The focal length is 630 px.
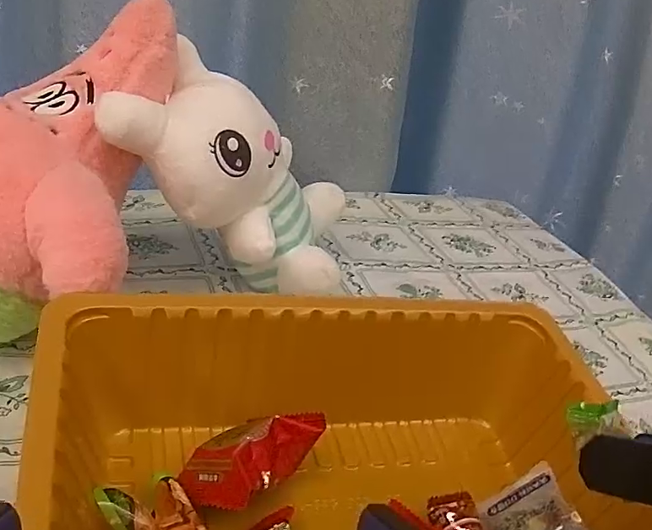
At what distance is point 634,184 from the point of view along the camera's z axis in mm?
778

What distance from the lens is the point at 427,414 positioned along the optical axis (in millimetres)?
343

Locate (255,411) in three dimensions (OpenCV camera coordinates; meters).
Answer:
(-0.035, 0.074, 0.310)

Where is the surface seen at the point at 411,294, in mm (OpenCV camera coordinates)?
(65, 21, 472)

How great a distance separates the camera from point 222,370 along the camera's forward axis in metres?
0.297

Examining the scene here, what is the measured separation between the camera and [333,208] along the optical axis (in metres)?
0.469

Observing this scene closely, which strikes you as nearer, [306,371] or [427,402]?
[306,371]

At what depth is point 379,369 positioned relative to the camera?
0.322m

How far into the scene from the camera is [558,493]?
272mm

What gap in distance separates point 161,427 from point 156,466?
0.025 metres

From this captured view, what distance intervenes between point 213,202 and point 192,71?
10.1 centimetres

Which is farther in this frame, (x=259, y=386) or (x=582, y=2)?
(x=582, y=2)

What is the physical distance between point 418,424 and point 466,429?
0.099 feet

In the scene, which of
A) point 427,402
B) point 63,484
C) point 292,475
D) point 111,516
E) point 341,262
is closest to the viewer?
point 63,484

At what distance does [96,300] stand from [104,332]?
1.5 cm

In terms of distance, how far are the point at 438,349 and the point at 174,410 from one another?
141 millimetres

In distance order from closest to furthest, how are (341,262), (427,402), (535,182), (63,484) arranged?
(63,484), (427,402), (341,262), (535,182)

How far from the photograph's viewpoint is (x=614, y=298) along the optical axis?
1.776ft

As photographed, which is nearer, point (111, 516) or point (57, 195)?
point (111, 516)

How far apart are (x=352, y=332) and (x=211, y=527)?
4.57 inches

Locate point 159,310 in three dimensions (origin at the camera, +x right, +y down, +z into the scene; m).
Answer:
(-0.075, 0.020, 0.278)

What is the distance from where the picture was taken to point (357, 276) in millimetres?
484

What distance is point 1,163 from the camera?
29.7 cm
